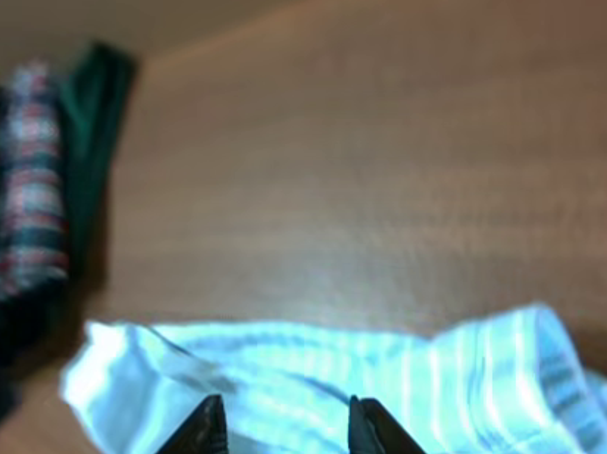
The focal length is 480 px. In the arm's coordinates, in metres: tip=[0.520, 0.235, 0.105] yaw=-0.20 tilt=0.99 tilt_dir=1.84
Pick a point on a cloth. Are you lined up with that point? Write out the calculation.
Cloth: pixel (547, 435)
Where the gripper would land if lowered straight down: (462, 433)
Gap right in the image ≈ 0.029 m
Gap up in the image ≈ -0.002 m
Image right, in the arm's axes = (cos(yaw), sin(yaw)) = (cos(-0.20), sin(-0.20)) = (0.980, -0.199)
Image up, in the arm's axes = (-sin(yaw), cos(yaw)) = (0.199, 0.980)
Move = gap right × image right + gap up × image up = 0.029 × (0.980, -0.199) + (-0.002) × (0.199, 0.980) = (0.028, -0.008) m
New position = tip + move = (0.520, 0.235) + (0.028, -0.008) = (0.548, 0.227) m
Distance to move = √(0.028² + (-0.008)²) = 0.029 m
Lined up (within 0.02 m)? 0.029 ≥ 0.02, so no
